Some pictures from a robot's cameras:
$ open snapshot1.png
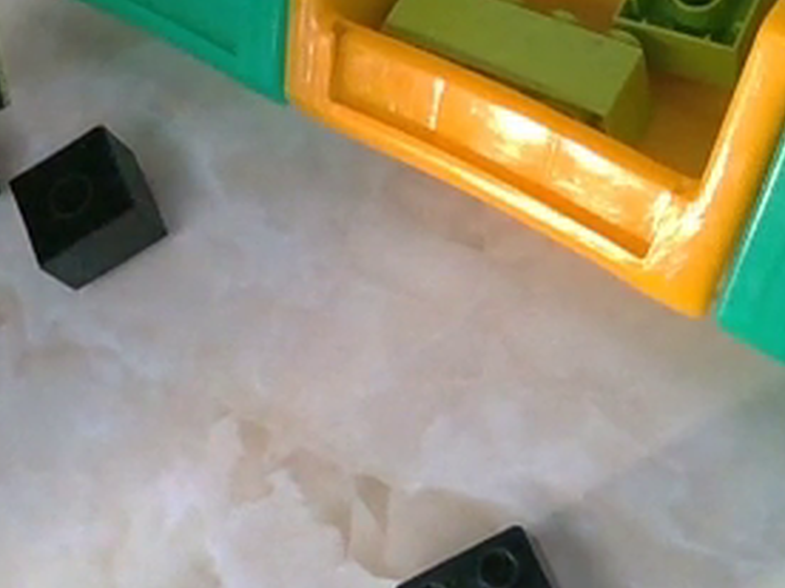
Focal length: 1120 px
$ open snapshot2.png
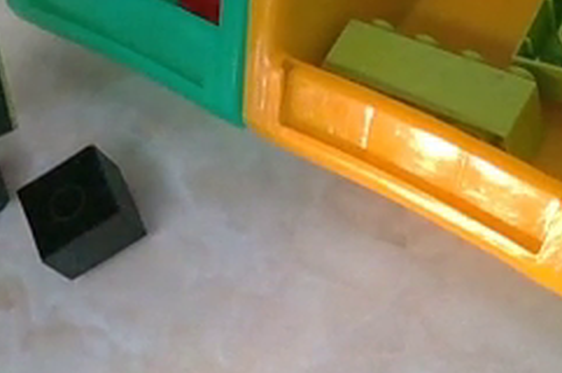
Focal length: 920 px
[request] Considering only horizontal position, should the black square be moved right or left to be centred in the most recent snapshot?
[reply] right
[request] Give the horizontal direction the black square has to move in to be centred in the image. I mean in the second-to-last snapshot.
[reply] right
